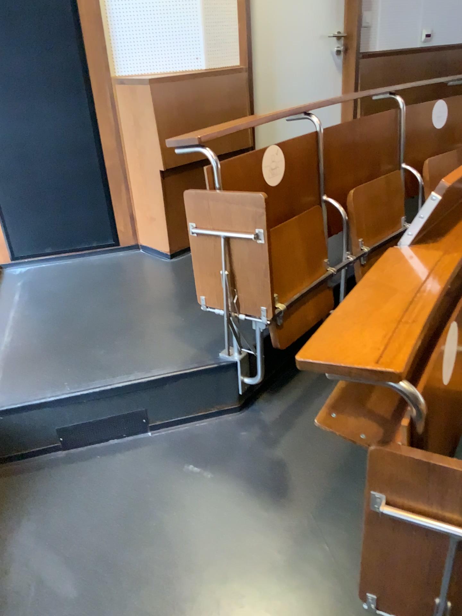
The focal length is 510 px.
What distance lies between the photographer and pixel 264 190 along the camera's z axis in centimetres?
185

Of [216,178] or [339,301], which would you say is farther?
[339,301]

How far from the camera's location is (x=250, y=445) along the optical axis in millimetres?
1772

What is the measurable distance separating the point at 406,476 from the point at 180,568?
80 centimetres

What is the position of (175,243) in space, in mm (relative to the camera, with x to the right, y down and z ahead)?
(-294, -315, 2760)

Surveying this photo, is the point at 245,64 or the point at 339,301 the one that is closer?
the point at 339,301

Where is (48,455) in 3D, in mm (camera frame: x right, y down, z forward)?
(-635, 536, 1780)

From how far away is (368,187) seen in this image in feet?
7.61

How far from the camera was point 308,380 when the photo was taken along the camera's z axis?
2137 mm

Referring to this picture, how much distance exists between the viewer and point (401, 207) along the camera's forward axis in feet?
8.05

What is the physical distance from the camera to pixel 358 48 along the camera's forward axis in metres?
3.33

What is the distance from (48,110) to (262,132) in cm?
105

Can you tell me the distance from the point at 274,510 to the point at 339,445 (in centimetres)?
35

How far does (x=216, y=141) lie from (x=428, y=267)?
1615 mm

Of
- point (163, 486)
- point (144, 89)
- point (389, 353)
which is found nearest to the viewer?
point (389, 353)

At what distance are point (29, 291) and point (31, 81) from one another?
99cm

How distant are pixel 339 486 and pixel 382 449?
0.81m

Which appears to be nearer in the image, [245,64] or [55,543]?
[55,543]

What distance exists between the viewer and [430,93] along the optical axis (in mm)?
2604

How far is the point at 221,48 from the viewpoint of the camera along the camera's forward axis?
266 centimetres

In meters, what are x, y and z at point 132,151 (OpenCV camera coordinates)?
(-0.50, -0.77, 2.62)

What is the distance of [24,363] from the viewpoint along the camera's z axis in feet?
6.23

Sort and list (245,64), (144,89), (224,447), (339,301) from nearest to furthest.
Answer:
1. (224,447)
2. (339,301)
3. (144,89)
4. (245,64)
